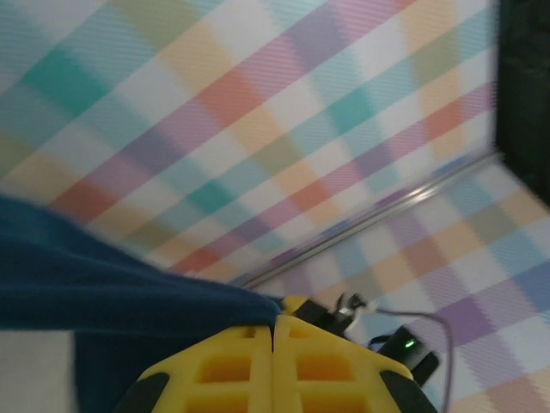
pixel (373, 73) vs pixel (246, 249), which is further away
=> Pixel (246, 249)
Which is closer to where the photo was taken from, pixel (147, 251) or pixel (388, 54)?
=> Pixel (388, 54)
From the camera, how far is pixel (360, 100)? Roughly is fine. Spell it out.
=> Sixty-five centimetres
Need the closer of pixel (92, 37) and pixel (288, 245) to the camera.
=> Pixel (92, 37)
